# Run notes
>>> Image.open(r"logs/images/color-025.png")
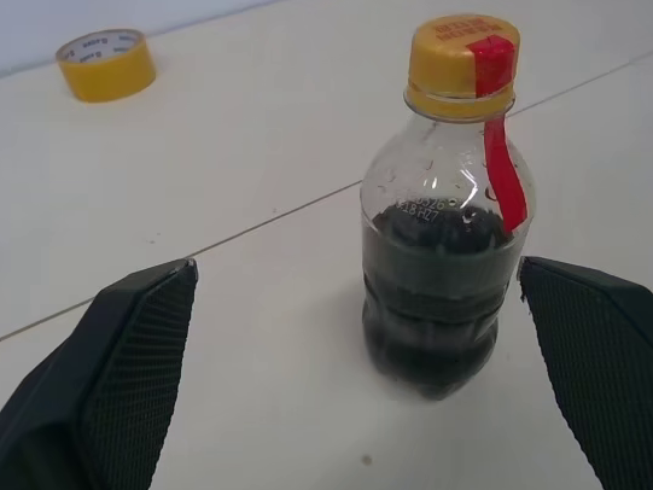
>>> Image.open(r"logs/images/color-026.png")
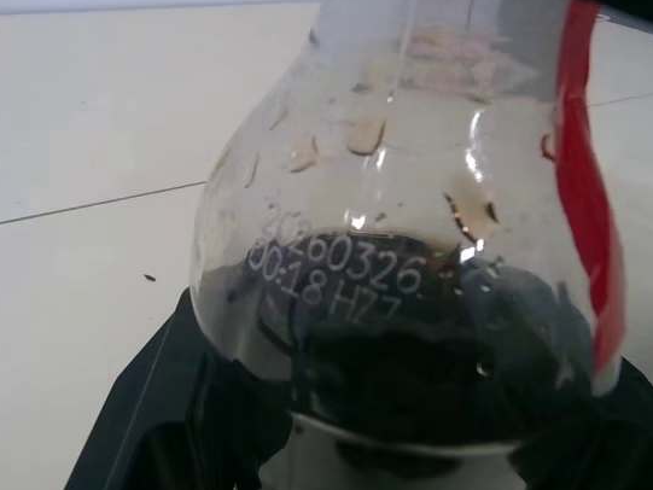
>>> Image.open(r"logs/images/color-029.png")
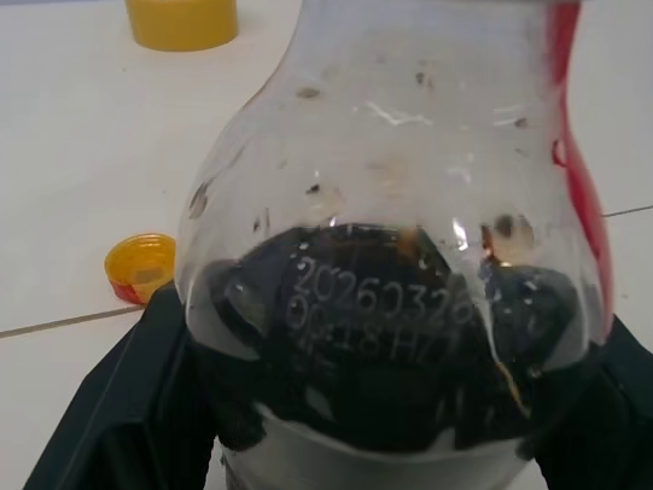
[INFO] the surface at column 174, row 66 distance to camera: 34.7 centimeters.
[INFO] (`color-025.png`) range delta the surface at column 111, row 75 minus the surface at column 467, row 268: 28.3 centimeters.
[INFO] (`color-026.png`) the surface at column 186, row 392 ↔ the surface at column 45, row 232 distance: 19.3 centimeters.
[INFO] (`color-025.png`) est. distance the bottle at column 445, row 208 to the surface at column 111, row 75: 40.6 centimeters.
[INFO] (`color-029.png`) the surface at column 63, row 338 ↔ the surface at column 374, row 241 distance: 14.9 centimeters.
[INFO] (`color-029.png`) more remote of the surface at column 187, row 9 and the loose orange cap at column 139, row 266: The surface at column 187, row 9.
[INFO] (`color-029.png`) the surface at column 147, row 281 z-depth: 18.4 centimeters.
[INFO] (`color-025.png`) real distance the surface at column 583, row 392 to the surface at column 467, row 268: 7.9 centimeters.
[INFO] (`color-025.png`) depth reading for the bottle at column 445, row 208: 15.0 centimeters.
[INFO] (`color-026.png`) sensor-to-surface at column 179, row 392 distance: 6.3 centimeters.
